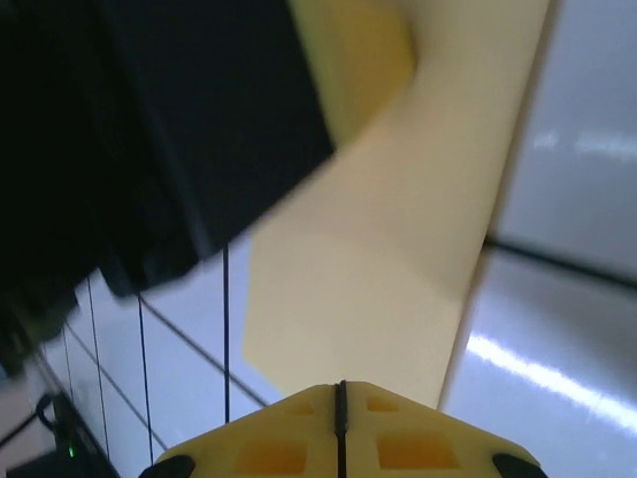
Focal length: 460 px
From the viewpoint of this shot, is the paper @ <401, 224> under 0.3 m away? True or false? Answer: True
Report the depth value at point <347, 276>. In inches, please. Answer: It's roughly 5.8 in from the lens.
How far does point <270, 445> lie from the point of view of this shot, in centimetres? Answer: Roughly 7.0 cm.
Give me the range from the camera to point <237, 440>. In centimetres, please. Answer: Roughly 6.8 cm from the viewpoint.
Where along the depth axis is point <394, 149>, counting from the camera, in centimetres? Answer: It's about 12.4 cm away.
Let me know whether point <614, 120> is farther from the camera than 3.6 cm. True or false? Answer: True
